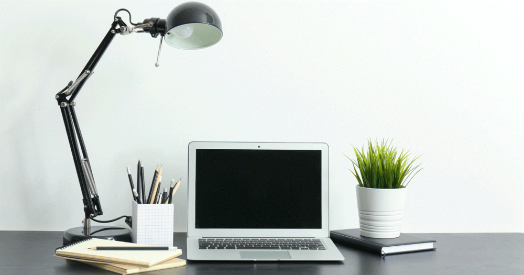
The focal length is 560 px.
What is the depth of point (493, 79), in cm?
151.3
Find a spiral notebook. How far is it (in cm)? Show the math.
Location: (115, 255)
Edge pixels: (56, 249), (181, 253)
Size in the image = √((181 − 56)² + (253 − 249)²) = 125 px
Actual size ≈ 24.3 cm
Depth = focal length × actual size / size in the image = 560 × 24.3 / 125 = 108.9 cm
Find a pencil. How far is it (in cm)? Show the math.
Location: (134, 248)
Edge pixels: (89, 248), (176, 247)
Size in the image = √((176 − 89)² + (248 − 247)²) = 87 px
Actual size ≈ 17.6 cm
Depth = focal length × actual size / size in the image = 560 × 17.6 / 87 = 113.3 cm
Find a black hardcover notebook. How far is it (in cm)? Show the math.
Location: (382, 243)
Edge pixels: (329, 237), (435, 247)
Size in the image = √((435 − 329)² + (247 − 237)²) = 106 px
Actual size ≈ 23.8 cm
Depth = focal length × actual size / size in the image = 560 × 23.8 / 106 = 125.7 cm
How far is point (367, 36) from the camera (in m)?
1.494
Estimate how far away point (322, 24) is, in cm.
148.4
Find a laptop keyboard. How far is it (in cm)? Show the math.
Location: (260, 243)
Edge pixels: (198, 243), (323, 244)
Size in the image = √((323 − 198)² + (244 − 243)²) = 125 px
Actual size ≈ 27.5 cm
Depth = focal length × actual size / size in the image = 560 × 27.5 / 125 = 123.2 cm
